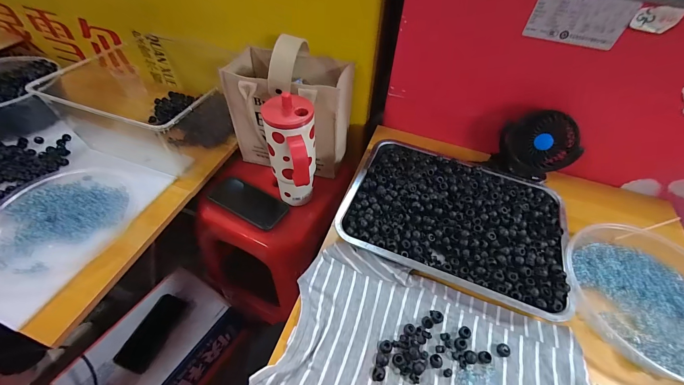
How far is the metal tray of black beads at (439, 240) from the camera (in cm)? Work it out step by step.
Endpoints: (336, 211), (572, 303)
Real size ≈ 42.2 cm
Size in the image = √((572 - 336)² + (303 - 211)²) = 253 px
Focal length ≈ 300 px
Depth = focal length × real size / size in the image = 300 × 42.2 / 253 = 50.0 cm
